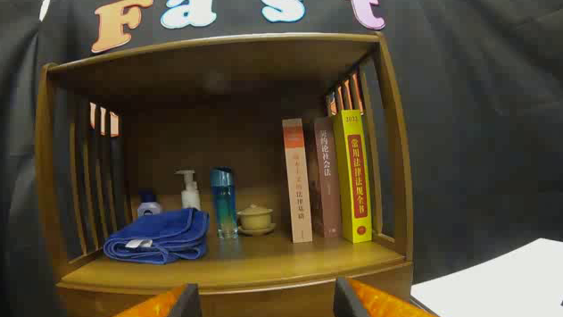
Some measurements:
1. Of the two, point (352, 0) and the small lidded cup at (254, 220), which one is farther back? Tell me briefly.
Point (352, 0), I'd say.
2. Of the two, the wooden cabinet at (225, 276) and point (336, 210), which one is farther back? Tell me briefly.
Point (336, 210), I'd say.
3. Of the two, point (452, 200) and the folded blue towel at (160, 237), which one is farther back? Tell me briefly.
Point (452, 200), I'd say.
